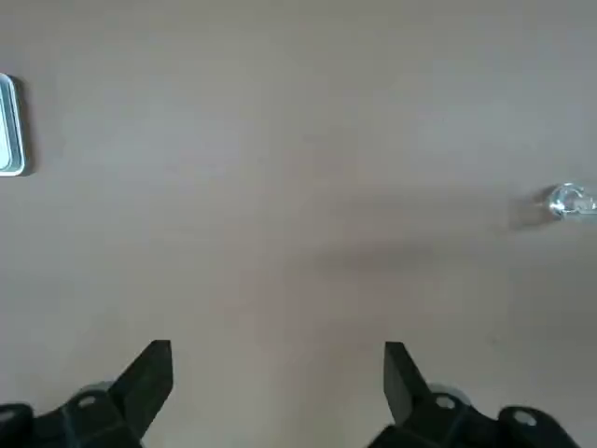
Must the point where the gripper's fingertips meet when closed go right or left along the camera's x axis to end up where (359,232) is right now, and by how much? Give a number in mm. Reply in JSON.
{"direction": "right", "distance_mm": 108}

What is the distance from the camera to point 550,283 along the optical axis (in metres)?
0.639

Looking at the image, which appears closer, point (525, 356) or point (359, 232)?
point (359, 232)

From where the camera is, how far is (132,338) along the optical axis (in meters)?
0.616

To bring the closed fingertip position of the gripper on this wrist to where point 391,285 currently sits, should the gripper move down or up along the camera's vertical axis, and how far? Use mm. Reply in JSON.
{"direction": "down", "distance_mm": 46}

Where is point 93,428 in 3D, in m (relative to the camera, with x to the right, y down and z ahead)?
(-0.045, 0.044, 0.079)

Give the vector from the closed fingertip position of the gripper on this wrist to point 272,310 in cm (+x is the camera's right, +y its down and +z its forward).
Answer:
(-3.8, 8.8, 46.5)

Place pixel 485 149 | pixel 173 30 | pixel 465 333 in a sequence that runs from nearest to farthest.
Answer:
pixel 173 30 → pixel 485 149 → pixel 465 333

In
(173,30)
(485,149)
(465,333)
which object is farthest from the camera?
(465,333)

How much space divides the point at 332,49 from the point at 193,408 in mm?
652

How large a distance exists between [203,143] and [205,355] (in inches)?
14.16

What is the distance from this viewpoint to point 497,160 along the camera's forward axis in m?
0.600

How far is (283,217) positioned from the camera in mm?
597

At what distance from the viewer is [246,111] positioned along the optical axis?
22.37 inches

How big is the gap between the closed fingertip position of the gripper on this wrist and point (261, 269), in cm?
45.7

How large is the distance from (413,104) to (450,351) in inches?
17.17

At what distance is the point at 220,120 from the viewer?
56.9 centimetres

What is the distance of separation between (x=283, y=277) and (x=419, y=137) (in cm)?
32.2

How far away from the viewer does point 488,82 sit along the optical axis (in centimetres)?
57.9

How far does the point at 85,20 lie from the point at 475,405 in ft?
3.021

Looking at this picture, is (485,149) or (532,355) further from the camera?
(532,355)

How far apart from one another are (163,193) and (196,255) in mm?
113

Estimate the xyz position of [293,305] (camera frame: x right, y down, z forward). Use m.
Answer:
(-0.012, 0.131, 0.621)

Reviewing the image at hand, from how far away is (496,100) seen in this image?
584 millimetres

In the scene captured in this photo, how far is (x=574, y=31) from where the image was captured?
1.880 ft

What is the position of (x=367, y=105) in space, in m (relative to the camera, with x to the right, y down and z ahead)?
(0.108, -0.196, 0.576)
